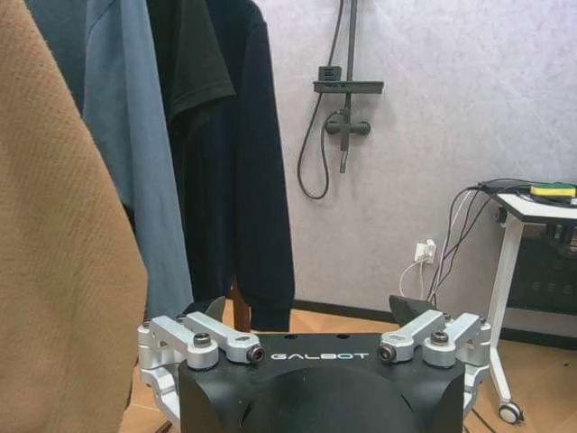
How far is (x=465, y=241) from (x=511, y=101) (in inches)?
23.33

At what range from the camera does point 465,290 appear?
63.97 inches

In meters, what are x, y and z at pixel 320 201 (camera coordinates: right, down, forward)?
(0.140, -0.091, 1.675)

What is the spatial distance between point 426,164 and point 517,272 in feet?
1.81

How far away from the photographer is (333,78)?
4.627 feet

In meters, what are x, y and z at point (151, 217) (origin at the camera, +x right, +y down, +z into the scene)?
(-0.174, -0.004, 0.443)

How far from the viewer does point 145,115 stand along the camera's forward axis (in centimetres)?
41.3

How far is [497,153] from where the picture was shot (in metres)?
1.44

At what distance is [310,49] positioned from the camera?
1495mm

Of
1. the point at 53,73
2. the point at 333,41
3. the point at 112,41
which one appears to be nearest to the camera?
the point at 53,73

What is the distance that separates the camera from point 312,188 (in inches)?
65.59

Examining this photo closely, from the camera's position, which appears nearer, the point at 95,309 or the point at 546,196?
the point at 95,309

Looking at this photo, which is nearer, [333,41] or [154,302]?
[154,302]

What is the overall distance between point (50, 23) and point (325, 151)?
1.28 meters

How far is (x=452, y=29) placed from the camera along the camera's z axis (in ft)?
4.45

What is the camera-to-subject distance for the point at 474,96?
140.0cm

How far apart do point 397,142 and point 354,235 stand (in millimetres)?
462
